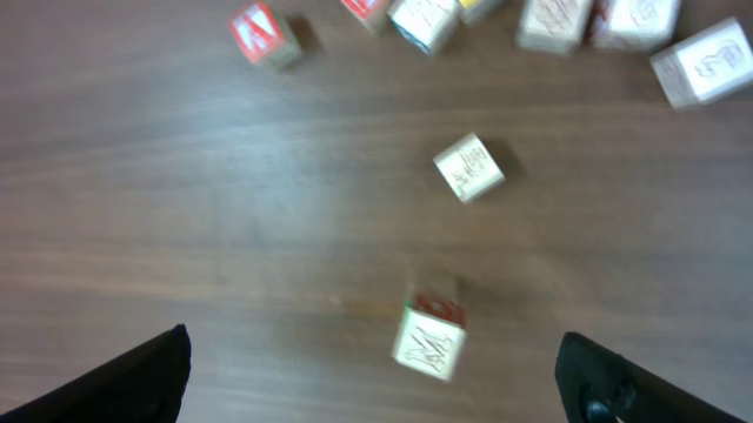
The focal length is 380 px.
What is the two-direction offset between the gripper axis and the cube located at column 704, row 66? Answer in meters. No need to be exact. 0.18 meters right / 0.06 meters up.
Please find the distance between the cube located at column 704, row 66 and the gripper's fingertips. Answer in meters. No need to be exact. Around 0.24 meters.
